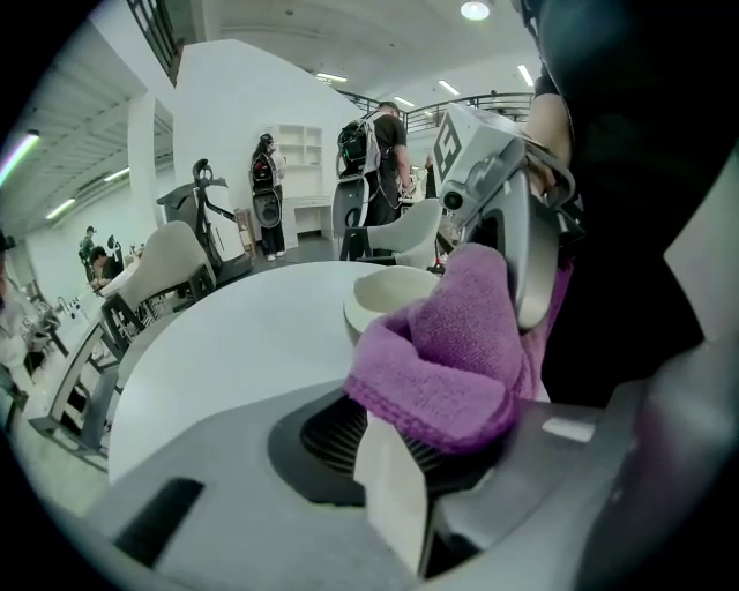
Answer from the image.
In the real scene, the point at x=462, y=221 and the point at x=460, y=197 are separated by 0.9 in, point to point.
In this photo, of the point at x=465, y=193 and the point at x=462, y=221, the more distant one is the point at x=462, y=221.
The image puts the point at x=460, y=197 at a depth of 5.6 in.
